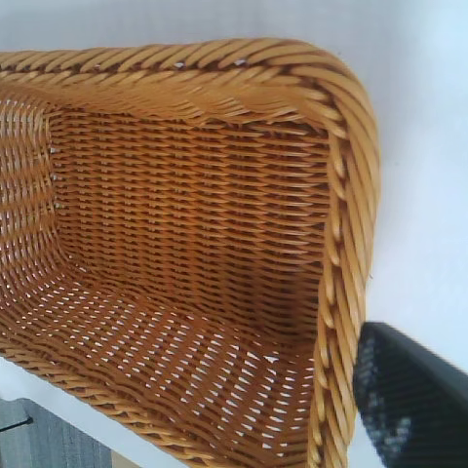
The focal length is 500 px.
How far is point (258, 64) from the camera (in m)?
0.167
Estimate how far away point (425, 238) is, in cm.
23.2
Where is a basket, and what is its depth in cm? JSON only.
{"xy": [154, 210], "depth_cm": 31.6}
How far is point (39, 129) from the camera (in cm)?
35.5
